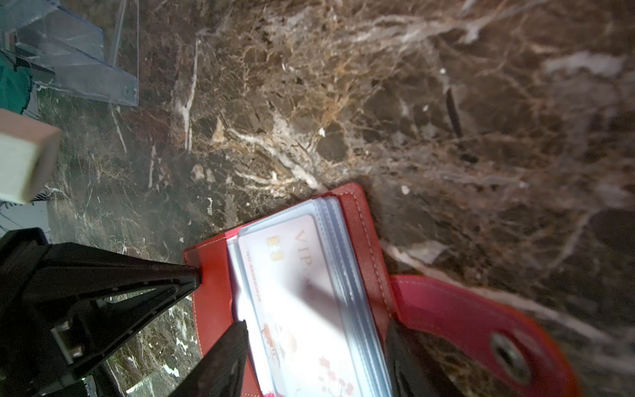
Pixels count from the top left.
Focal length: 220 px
In three-dimensional space, how far apart are the point at 225,151 and the point at 195,296 (cm)? Roughly is fine.
Just about 11 cm.
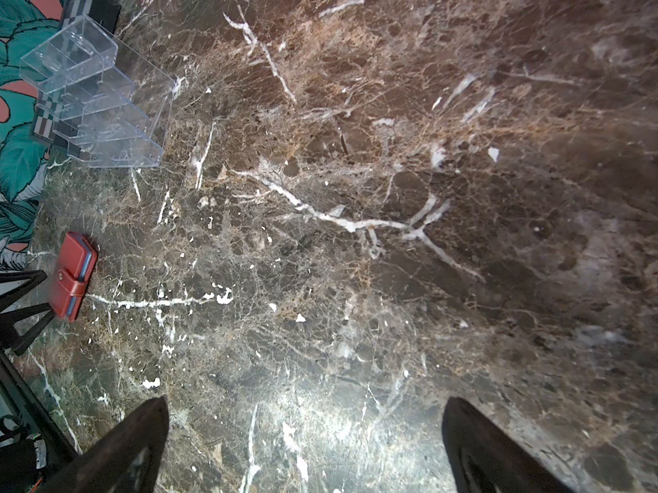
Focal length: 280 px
In three-dimensional space, how far apart are the point at 96,67 and the point at 253,164 (cm)? Roughly is fine.
Just about 22 cm.
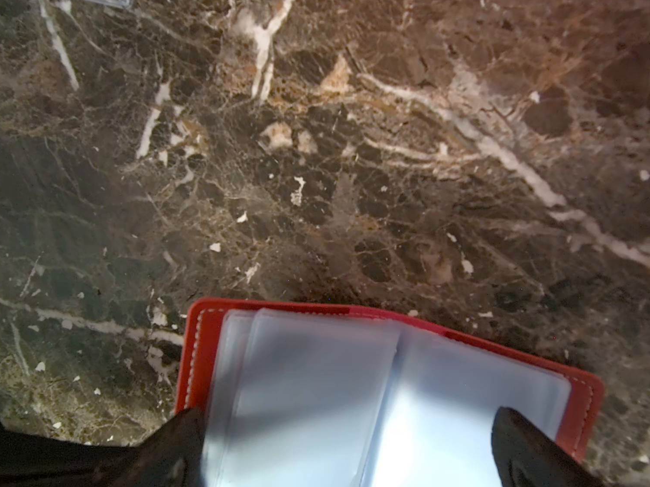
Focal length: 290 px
In three-dimensional space, how far apart are the point at 620,40 and the point at 504,391 (cm)? Roughly is fine.
Just about 13 cm.
